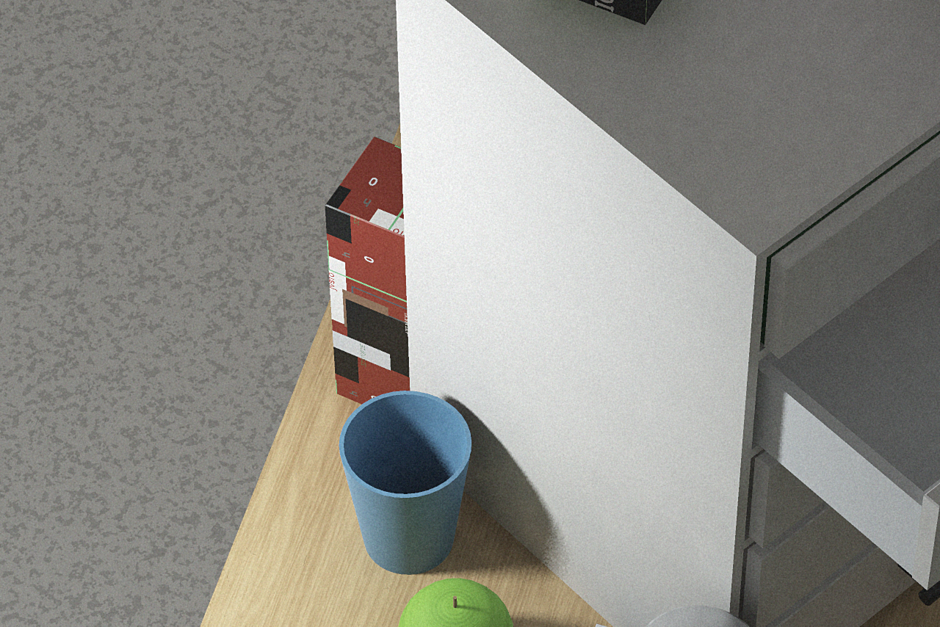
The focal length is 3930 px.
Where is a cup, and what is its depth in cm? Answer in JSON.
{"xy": [406, 477], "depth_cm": 261.3}
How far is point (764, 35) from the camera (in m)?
2.246
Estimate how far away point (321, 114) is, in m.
3.980
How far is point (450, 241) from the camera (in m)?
2.438
